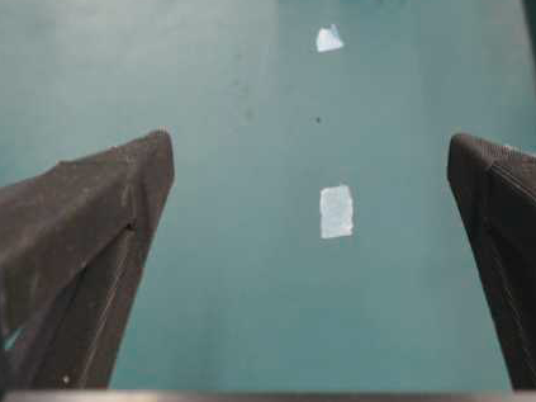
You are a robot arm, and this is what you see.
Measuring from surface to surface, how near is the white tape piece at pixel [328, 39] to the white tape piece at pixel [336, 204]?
58mm.
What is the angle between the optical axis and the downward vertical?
30 deg.
